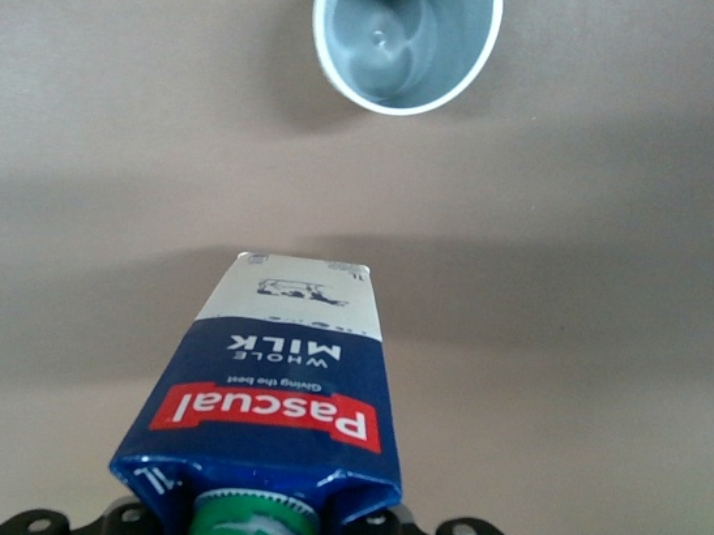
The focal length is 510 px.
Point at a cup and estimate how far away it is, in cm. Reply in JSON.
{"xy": [402, 47], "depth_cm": 31.2}
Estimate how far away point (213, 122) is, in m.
0.330
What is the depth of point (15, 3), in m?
0.305
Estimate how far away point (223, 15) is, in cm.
30.7
